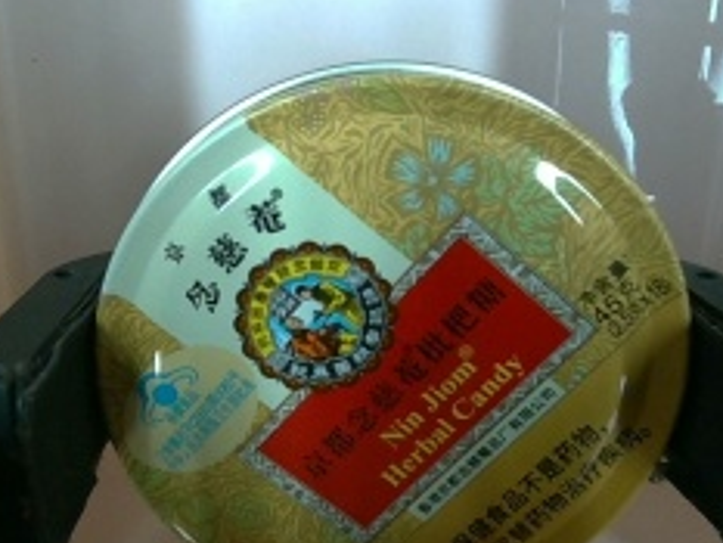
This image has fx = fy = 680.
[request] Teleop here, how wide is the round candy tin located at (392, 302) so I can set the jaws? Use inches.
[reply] That'd be about 2.4 inches.
